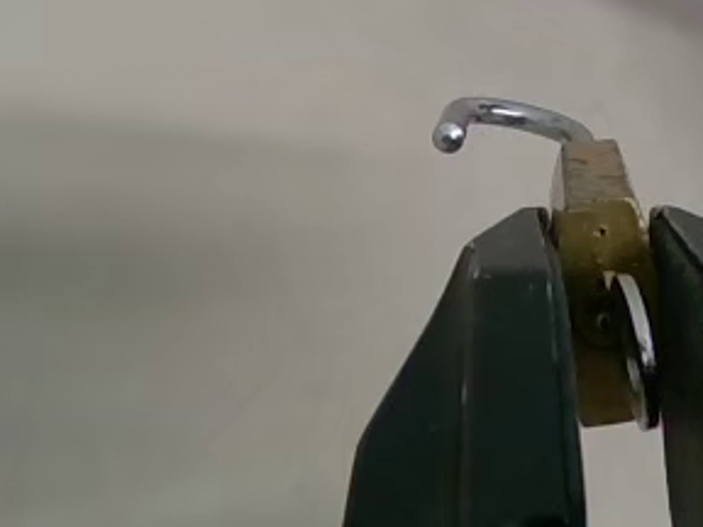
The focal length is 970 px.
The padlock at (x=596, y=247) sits 0.093 m from the camera.
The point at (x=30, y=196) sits 0.158 m from the camera.
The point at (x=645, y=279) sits 0.092 m from the camera.
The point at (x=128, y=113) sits 0.172 m from the camera.
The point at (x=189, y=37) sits 0.184 m from the camera.
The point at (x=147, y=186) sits 0.172 m from the camera.
